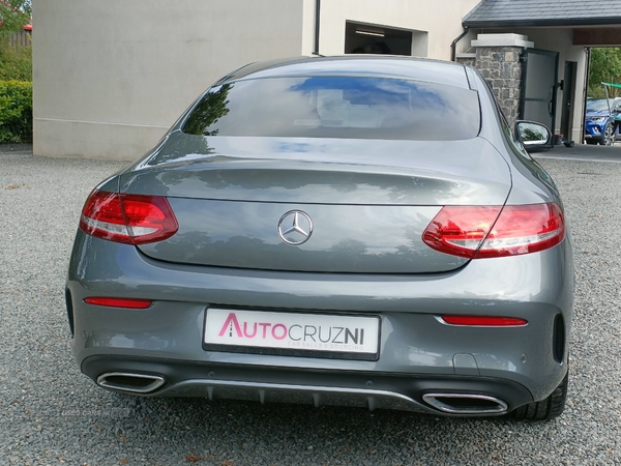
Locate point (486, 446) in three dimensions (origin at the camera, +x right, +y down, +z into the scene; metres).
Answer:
(0.67, 0.82, 3.12)

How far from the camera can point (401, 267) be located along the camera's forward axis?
8.30 feet

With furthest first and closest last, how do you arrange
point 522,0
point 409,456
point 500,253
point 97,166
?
point 522,0, point 97,166, point 409,456, point 500,253

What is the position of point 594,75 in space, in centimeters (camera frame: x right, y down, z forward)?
(1605, -892, 4612)

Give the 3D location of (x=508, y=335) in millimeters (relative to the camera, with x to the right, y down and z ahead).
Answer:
(617, 317, 2543)

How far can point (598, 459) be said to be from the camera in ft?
9.82

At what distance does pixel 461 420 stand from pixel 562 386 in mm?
459

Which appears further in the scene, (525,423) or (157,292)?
(525,423)

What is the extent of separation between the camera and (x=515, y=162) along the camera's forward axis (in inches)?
117

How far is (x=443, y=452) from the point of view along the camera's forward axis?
306 cm

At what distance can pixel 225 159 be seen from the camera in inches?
108

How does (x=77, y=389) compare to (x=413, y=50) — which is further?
(x=413, y=50)

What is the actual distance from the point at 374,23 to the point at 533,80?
528 cm

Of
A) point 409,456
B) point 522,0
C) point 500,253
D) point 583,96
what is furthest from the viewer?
point 583,96

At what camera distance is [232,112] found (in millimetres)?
3439

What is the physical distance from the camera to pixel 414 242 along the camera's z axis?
2533 millimetres

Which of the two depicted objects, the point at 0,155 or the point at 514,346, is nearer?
the point at 514,346

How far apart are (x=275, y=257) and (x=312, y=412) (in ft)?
3.49

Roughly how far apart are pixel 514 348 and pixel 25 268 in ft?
14.7

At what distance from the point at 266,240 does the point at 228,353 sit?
0.38m

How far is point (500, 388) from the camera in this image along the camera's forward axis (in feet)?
8.46

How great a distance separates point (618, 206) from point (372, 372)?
344 inches

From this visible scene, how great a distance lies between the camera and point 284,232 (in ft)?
8.41
